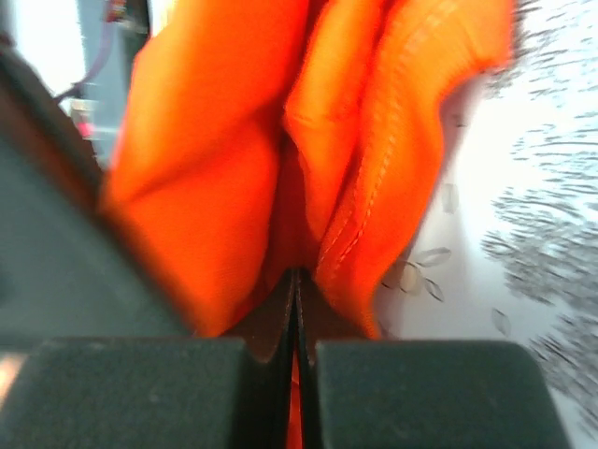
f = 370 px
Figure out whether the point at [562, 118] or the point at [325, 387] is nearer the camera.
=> The point at [325, 387]
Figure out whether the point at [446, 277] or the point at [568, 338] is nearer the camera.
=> The point at [568, 338]
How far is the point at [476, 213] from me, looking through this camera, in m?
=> About 0.090 meters
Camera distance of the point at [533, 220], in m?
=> About 0.080 meters
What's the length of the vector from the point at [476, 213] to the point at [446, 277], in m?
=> About 0.020 meters
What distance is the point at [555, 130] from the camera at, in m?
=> About 0.075 meters
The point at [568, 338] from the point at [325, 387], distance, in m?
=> About 0.071 meters
